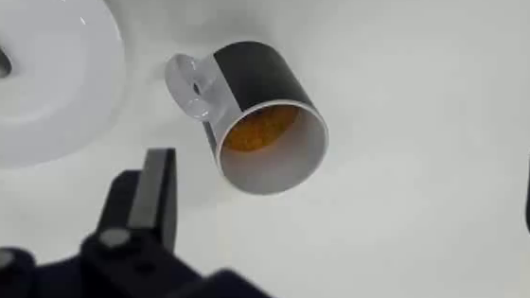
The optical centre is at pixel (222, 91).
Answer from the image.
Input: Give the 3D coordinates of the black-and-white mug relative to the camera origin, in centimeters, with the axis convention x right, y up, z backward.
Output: 2.5, 1.3, -49.6
